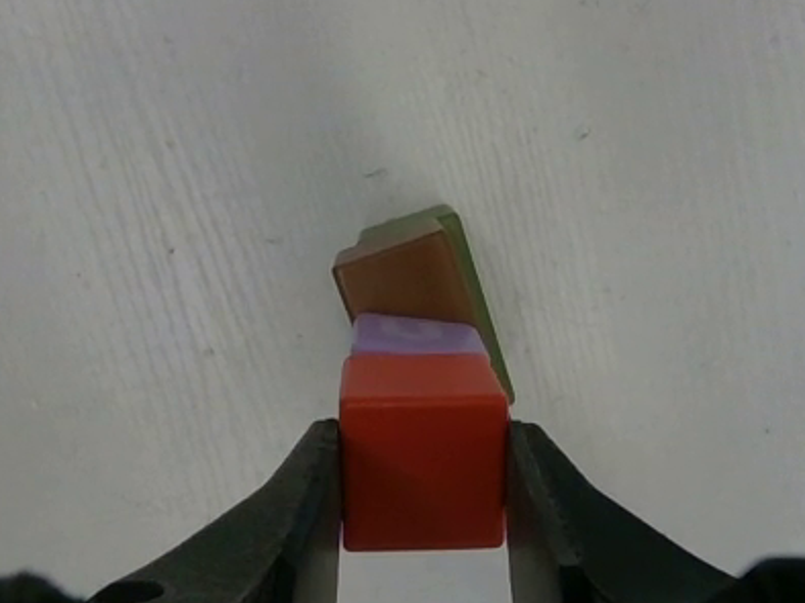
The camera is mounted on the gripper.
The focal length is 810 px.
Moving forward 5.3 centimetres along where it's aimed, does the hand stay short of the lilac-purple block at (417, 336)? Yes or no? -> No
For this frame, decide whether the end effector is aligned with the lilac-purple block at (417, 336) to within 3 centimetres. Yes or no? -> Yes
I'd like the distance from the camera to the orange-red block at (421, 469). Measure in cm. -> About 14.2 centimetres
